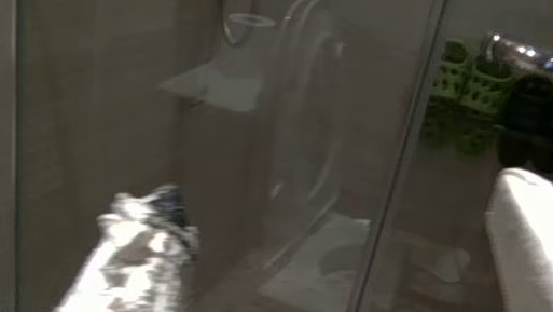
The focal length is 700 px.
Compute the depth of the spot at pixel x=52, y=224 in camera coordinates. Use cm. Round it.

106

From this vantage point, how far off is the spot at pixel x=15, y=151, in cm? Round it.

104

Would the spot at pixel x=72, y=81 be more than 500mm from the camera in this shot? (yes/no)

yes

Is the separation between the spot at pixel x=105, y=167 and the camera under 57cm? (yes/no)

no

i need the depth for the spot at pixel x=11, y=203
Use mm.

1053

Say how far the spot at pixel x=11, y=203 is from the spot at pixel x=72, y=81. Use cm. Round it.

22

